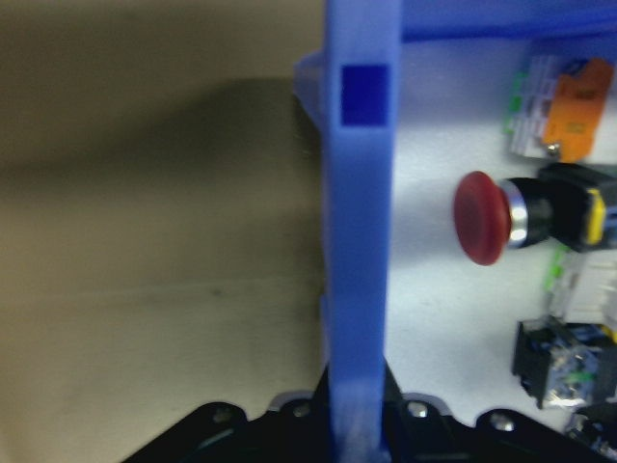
Using depth, how far is the surface at (284,409) from the surface at (204,381) (m)? Answer in JSON.
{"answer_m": 0.192}
Using depth, how far is the surface at (221,225) from the surface at (171,353) (m)? Answer in JSON.
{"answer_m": 0.090}
Using depth, how far is the surface at (269,240) from the surface at (257,342) (m)? Answer in JSON.
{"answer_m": 0.070}
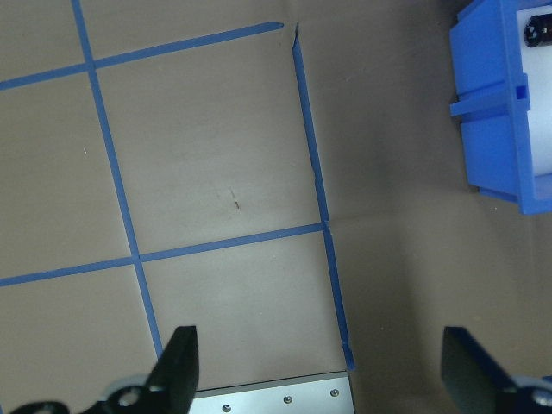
Using depth, how far is the surface at (353,388) from the surface at (53,261) (m)? Answer in JSON.
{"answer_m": 0.421}
Using depth, how far is the surface at (401,207) from the surface at (124,255) (m)? Answer in JSON.
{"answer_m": 0.350}
Using depth, how far is the surface at (203,90) from the surface at (489,298) (m)? Answer in JSON.
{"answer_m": 0.430}
